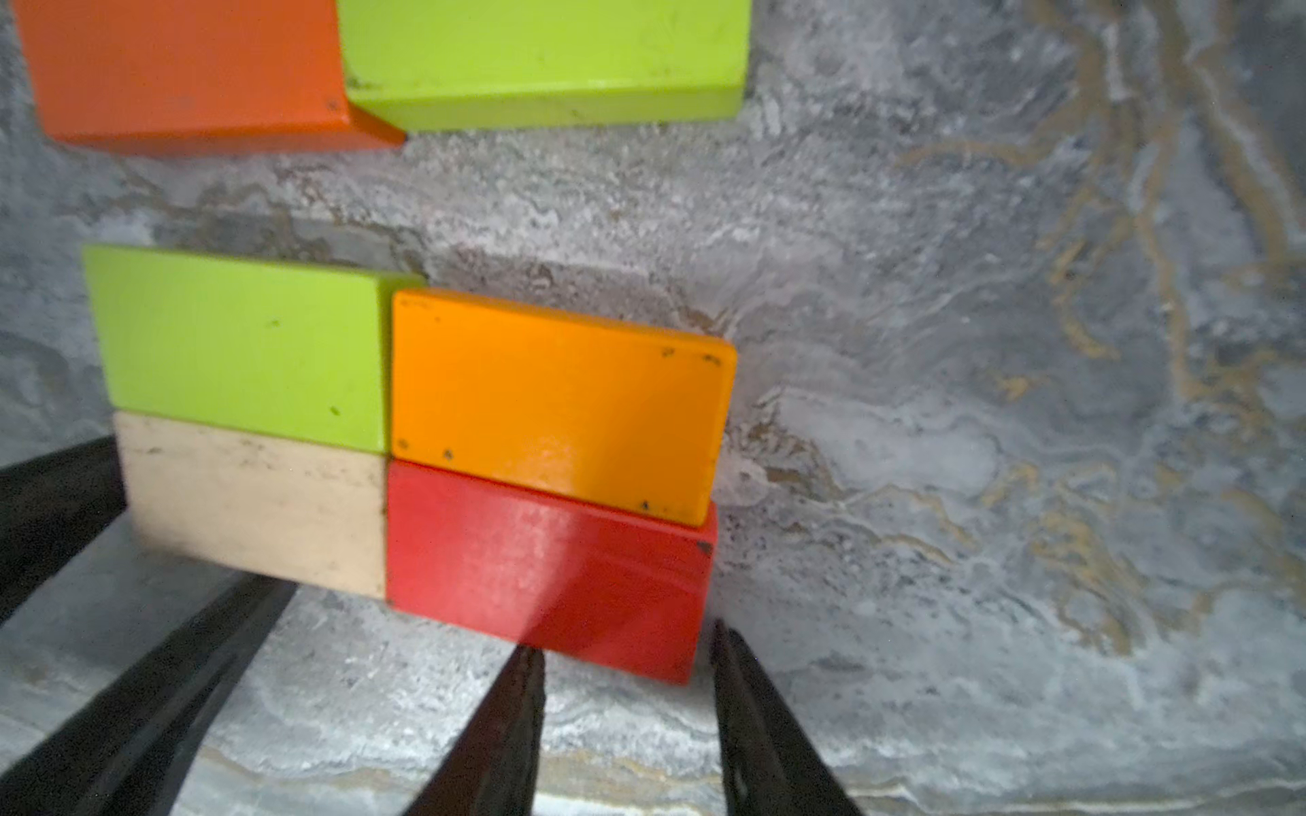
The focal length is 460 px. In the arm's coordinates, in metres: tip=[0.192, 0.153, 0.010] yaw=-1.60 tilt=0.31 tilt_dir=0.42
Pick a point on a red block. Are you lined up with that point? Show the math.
Red block: pixel (568, 576)
Going straight down, the gripper lands at: (638, 644)
Offset right in the image ≈ -0.011 m
Offset up in the image ≈ 0.024 m
Image right, in the arm's axes = (cos(yaw), sin(yaw)) = (cos(-1.60), sin(-1.60)) = (-0.029, -1.000)
Image up, in the arm's axes = (-sin(yaw), cos(yaw)) = (1.000, -0.029)
Move = offset right · image right + offset up · image up = -0.011 · (-0.029, -1.000) + 0.024 · (1.000, -0.029) = (0.024, 0.010) m
New position = tip + move = (0.192, 0.153) + (0.024, 0.010) = (0.216, 0.163) m
Length of the move = √(0.024² + 0.010²) = 0.026 m
Lined up (within 0.02 m)? 0.026 ≥ 0.02, so no
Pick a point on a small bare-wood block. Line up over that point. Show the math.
Small bare-wood block: pixel (269, 505)
Going straight down, the gripper lands at: (638, 644)
Offset right in the image ≈ -0.070 m
Offset up in the image ≈ 0.032 m
Image right, in the arm's axes = (cos(yaw), sin(yaw)) = (cos(-1.60), sin(-1.60)) = (-0.029, -1.000)
Image up, in the arm's axes = (-sin(yaw), cos(yaw)) = (1.000, -0.029)
Move = offset right · image right + offset up · image up = -0.070 · (-0.029, -1.000) + 0.032 · (1.000, -0.029) = (0.034, 0.069) m
New position = tip + move = (0.192, 0.153) + (0.034, 0.069) = (0.226, 0.222) m
Length of the move = √(0.034² + 0.069²) = 0.077 m
Lined up already (within 0.02 m)? 0.077 ≥ 0.02, so no
